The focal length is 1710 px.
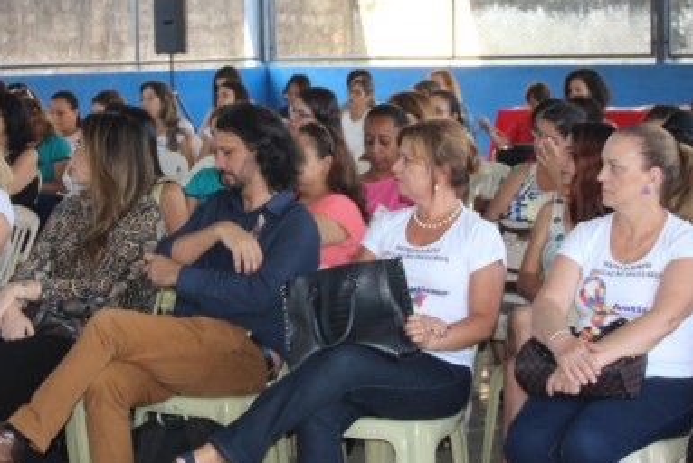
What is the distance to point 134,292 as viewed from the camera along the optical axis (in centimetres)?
485

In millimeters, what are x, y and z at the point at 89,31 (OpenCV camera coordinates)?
(-2290, -1782, 15167)

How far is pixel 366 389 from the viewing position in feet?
13.8

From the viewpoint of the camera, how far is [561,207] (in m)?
4.78

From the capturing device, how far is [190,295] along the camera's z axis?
4591mm

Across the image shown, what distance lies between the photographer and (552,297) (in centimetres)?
415

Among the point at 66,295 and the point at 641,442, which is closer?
the point at 641,442

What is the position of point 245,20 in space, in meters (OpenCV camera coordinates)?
(-1.01, -2.09, 16.92)

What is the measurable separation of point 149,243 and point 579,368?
4.71 feet

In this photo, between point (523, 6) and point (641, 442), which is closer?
point (641, 442)

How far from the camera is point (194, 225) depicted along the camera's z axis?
15.8ft

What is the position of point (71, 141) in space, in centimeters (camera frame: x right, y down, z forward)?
(-147, -48, 909)

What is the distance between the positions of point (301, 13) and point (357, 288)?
510 inches

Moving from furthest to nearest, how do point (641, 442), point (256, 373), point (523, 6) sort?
point (523, 6) → point (256, 373) → point (641, 442)

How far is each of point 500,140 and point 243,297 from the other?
616 centimetres

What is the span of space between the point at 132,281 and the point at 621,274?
57.4 inches

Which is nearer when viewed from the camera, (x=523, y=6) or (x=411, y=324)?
(x=411, y=324)

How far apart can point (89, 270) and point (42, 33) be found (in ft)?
33.5

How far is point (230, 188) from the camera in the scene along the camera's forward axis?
4812 mm

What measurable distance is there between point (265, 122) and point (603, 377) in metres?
1.29

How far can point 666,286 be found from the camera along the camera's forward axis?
158 inches

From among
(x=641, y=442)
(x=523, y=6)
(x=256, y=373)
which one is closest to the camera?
(x=641, y=442)

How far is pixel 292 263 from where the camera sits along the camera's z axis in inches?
181
